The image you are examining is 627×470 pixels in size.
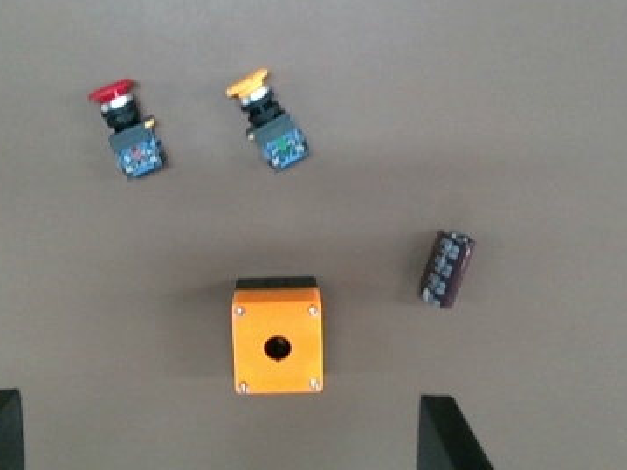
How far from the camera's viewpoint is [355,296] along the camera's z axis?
0.616 m

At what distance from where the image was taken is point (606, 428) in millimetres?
666

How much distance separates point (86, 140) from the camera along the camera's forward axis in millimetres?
564

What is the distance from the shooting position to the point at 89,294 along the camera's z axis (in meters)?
0.602

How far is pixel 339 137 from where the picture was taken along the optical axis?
0.575 metres

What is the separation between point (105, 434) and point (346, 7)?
444 millimetres

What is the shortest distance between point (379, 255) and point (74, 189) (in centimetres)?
27.4

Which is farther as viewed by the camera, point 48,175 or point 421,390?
point 421,390

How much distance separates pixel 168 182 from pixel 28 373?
0.733 ft

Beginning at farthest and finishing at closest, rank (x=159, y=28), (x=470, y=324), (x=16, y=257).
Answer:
1. (x=470, y=324)
2. (x=16, y=257)
3. (x=159, y=28)

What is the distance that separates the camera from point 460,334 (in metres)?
0.632

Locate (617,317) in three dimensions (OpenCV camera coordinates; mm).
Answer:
(273, 72, 635)

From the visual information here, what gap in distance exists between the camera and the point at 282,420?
25.42 inches

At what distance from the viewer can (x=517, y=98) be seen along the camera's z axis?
57.5 cm

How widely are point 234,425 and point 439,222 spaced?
0.871 ft

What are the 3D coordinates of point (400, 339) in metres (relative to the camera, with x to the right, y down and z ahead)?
(0.078, 0.093, 0.630)

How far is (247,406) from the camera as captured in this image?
640 mm

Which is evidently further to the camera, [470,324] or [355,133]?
[470,324]

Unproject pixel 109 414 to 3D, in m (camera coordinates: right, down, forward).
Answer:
(-0.190, 0.166, 0.635)

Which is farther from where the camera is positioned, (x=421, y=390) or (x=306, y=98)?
(x=421, y=390)

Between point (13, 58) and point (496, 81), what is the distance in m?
0.408

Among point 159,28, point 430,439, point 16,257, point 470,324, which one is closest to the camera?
point 430,439

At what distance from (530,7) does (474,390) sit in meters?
0.344
